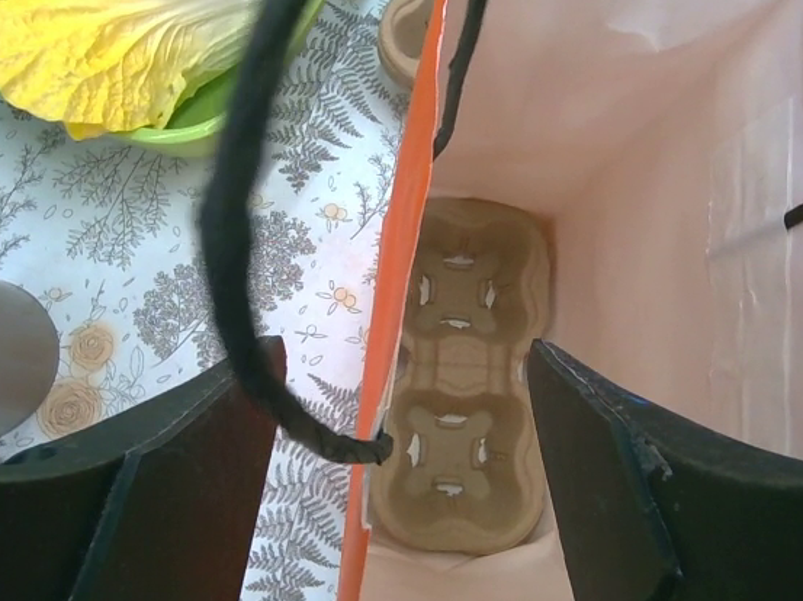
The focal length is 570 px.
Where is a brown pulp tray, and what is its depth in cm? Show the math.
Location: (459, 488)
Opposite edges: (453, 551), (475, 200)
Size in the image = √((475 − 453)² + (551 − 200)²) = 352 px
True size ≈ 21.7 cm
Depth = focal length × true size / size in the image = 570 × 21.7 / 352 = 35.1 cm
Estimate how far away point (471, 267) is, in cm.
39.0
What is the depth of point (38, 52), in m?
0.28
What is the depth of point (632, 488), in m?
0.08
